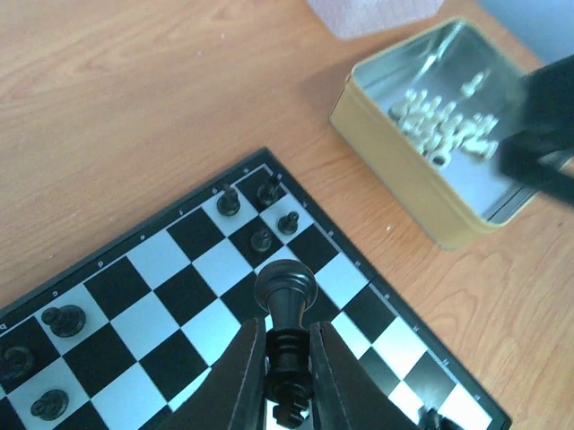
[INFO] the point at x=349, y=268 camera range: 10.7 in
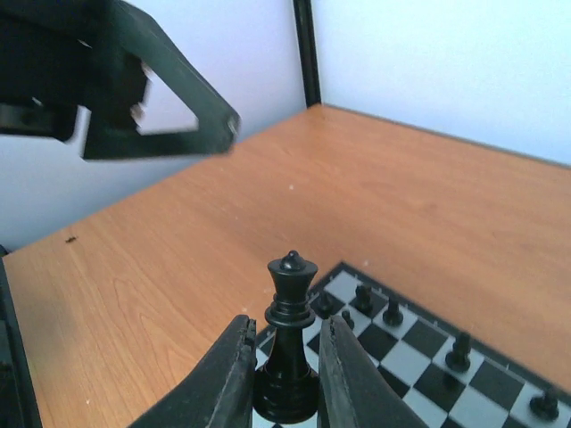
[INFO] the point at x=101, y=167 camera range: 25.3 in
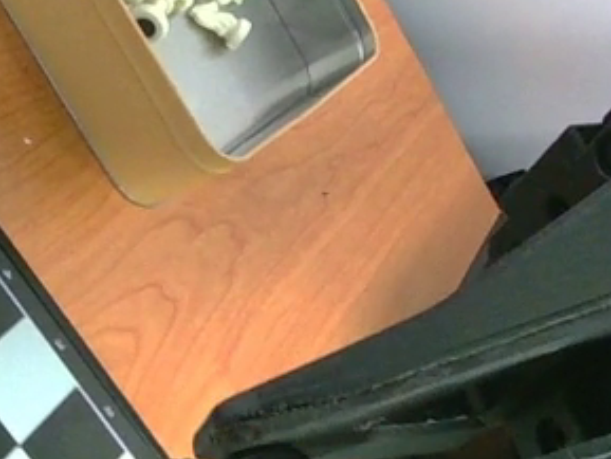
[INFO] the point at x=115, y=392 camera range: 12.3 in
